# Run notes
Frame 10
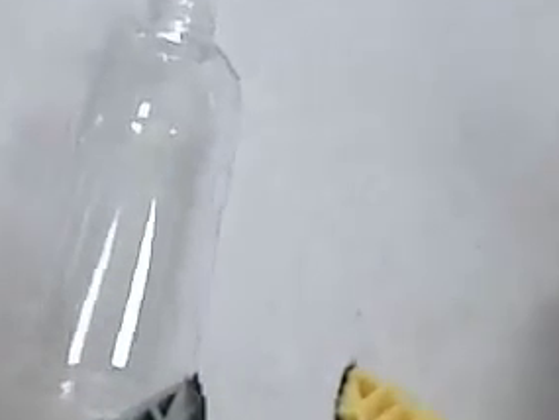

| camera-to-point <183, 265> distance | 235 mm |
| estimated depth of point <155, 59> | 265 mm |
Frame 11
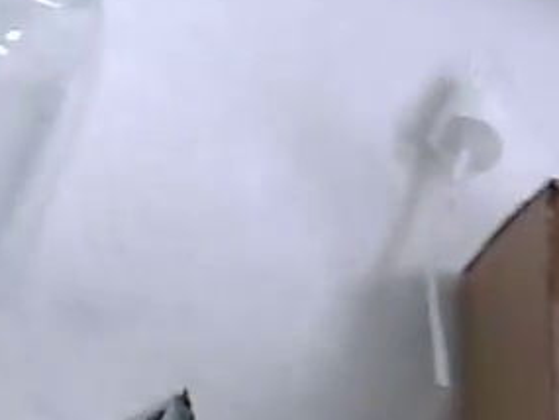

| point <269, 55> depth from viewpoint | 302 mm |
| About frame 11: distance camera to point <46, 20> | 279 mm |
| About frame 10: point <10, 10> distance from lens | 267 mm |
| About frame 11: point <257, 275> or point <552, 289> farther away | Point <257, 275> |
